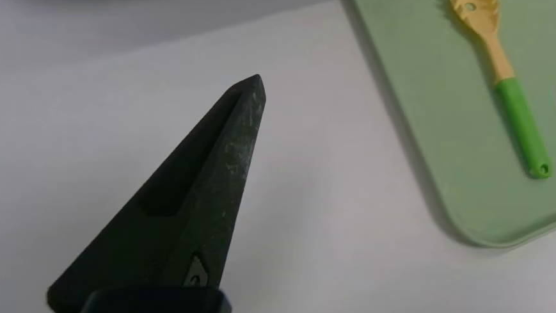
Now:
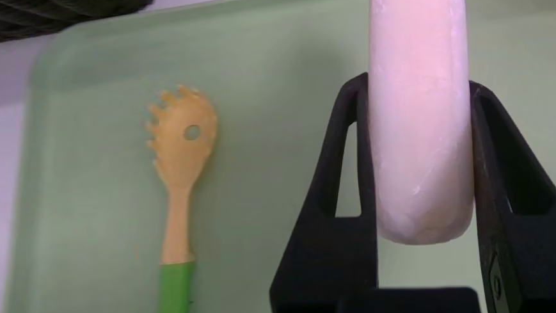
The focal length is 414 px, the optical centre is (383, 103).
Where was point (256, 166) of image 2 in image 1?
[523, 24]
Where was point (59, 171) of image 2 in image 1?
[388, 39]
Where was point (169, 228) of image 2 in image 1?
[499, 58]
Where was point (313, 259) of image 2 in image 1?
on the gripper
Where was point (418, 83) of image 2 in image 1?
out of view
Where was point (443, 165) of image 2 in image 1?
out of view
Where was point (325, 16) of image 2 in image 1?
out of view
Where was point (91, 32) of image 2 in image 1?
out of view
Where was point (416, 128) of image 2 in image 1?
out of view
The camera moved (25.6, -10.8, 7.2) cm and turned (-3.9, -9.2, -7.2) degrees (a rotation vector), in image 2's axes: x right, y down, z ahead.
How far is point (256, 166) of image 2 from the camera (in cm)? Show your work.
In image 1: (523, 24)
Lens distortion: small
With the camera's turn undone = (523, 24) rotated by (3.9, 9.2, 7.2) degrees = (616, 12)
Shift in x = 616 - 256 = 360 px
Pixels from centre = 616 - 383 = 233 px
Depth = (focal length × move right - pixels from centre × move ahead) / shift = (414 × 25.6 - 233 × 7.2) / 360 = (10598.4 - 1677.6) / 360 = 8920.8 / 360 = 24.8 cm
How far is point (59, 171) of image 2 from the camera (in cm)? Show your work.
In image 1: (388, 39)
Lens distortion: too large to triangulate
Estimated depth ≈ 24.3 cm
